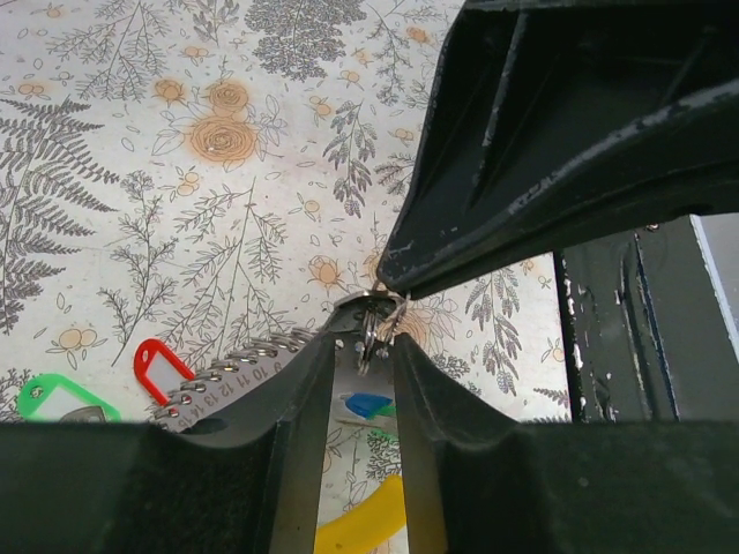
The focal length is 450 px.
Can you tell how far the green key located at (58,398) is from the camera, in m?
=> I'd say 0.203 meters.
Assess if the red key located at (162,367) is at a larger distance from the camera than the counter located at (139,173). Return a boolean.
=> false
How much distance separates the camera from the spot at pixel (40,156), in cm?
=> Looks like 25.9 centimeters.
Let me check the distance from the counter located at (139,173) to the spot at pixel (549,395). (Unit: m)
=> 0.275 meters or so.
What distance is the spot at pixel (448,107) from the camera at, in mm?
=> The spot at pixel (448,107) sits about 125 millimeters away.
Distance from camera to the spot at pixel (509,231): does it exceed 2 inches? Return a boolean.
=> true
